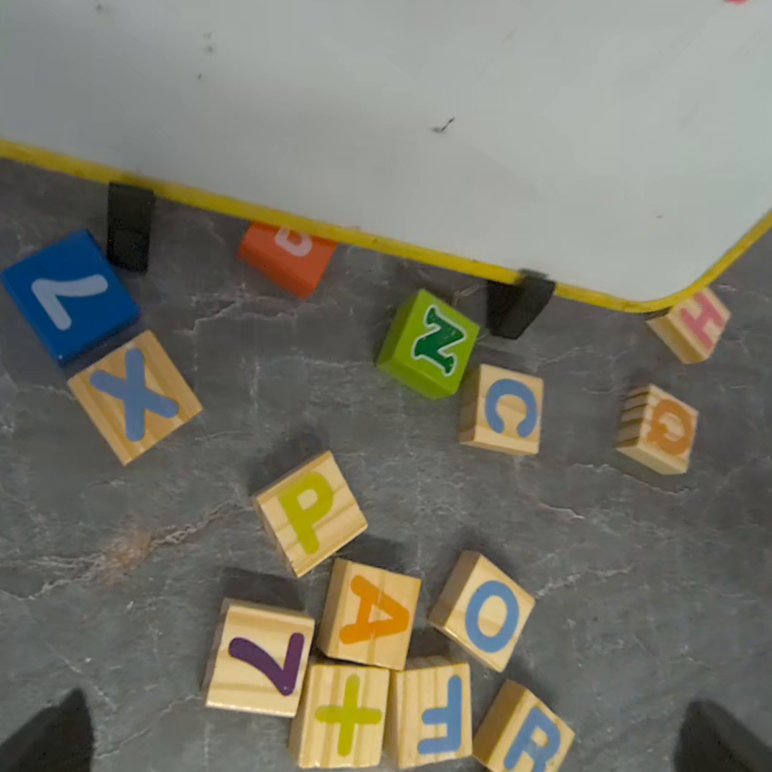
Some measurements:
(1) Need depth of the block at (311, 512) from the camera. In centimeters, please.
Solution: It's 20.9 centimeters away.
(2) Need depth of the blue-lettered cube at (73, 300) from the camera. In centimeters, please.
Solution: It's 18.9 centimeters away.
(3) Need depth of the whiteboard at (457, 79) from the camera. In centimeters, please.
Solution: It's 18.5 centimeters away.
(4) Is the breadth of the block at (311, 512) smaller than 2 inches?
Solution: Yep
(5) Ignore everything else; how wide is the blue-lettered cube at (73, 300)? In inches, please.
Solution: About 1.1 inches, judging by the image.
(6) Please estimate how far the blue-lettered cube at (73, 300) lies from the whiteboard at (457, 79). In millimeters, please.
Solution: Best guess: 133 millimeters.
